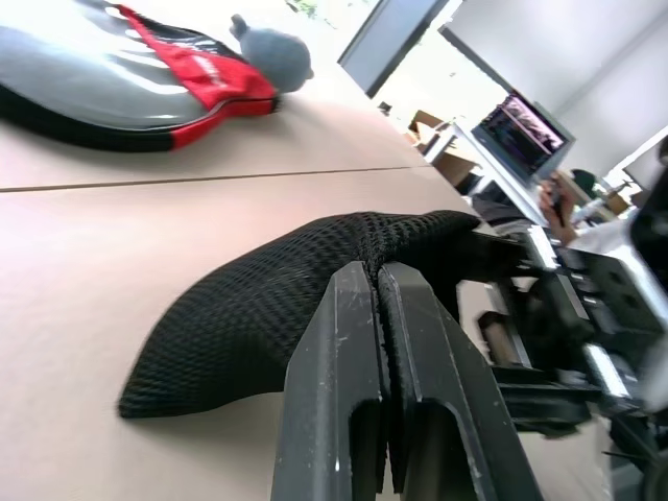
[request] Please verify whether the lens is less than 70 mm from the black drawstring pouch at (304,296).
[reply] No.
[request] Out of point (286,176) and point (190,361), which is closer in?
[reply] Point (190,361).
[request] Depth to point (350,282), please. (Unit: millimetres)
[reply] Around 80 mm.
